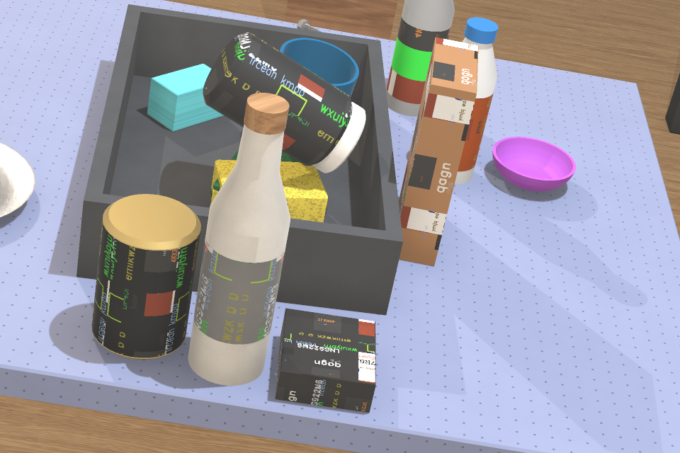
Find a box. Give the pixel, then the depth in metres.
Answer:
(437, 148), 1.271 metres

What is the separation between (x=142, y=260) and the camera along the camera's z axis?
1.10 metres

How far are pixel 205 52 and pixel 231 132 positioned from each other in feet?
0.35

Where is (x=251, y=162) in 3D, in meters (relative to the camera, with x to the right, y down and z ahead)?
(-0.062, -0.045, 1.056)

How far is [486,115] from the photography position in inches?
56.58

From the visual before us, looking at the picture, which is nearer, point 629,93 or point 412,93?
point 412,93

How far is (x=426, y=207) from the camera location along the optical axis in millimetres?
1303

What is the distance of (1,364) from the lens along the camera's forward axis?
1119mm

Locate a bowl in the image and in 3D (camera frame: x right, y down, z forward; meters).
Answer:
[533, 163], at (0.196, -0.064, 1.516)

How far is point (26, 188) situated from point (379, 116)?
1.090ft

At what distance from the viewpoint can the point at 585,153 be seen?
1.57 metres

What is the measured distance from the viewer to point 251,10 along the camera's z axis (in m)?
3.50

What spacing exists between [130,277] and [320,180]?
288 millimetres

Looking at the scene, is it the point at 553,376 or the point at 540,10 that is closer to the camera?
the point at 553,376

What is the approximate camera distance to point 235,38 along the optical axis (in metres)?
1.31

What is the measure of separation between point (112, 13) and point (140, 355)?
2.038 feet

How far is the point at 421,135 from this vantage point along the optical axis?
1266mm

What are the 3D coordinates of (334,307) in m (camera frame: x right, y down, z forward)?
(-0.004, 0.068, 1.252)

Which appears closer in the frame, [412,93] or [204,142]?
[204,142]
